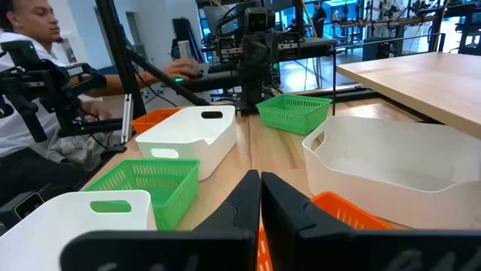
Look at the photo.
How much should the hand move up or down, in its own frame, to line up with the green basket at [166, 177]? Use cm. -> Down 15.3 centimetres.
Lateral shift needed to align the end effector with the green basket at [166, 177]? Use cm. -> Left 13.4 centimetres.
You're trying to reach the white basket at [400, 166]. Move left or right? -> Right.
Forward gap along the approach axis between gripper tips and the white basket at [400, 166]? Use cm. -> 25.6 centimetres.
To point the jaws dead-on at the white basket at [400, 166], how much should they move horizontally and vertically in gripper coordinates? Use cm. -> Right 25.0 centimetres and down 12.8 centimetres.
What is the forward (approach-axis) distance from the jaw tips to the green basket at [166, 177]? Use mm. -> 265 millimetres.
